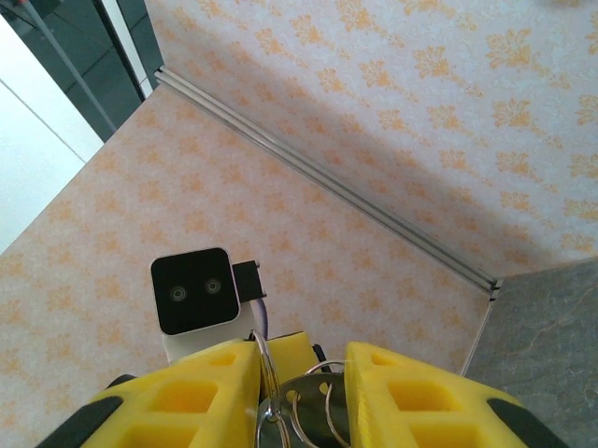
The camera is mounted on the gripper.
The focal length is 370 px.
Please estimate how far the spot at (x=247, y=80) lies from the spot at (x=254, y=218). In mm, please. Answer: 301 millimetres.
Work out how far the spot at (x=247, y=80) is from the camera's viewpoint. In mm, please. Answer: 749 millimetres.
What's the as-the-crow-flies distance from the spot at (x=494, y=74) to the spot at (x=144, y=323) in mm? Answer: 754 millimetres.
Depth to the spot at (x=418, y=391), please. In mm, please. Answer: 71 millimetres.
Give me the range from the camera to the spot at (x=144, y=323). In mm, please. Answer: 754 millimetres.
